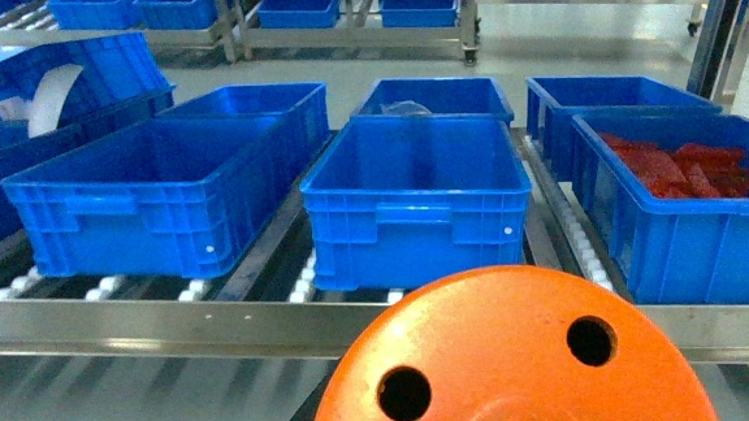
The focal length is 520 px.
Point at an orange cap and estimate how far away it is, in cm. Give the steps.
Pixel: (520, 413)
Edge pixels: (323, 397), (708, 397)
Size in the image = 708 - 323 = 385 px
True size ≈ 5.7 cm
Depth = focal length · true size / size in the image = 520 · 5.7 / 385 = 7.7 cm
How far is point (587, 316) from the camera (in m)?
0.081
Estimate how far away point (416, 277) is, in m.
0.769
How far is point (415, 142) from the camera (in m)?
1.098
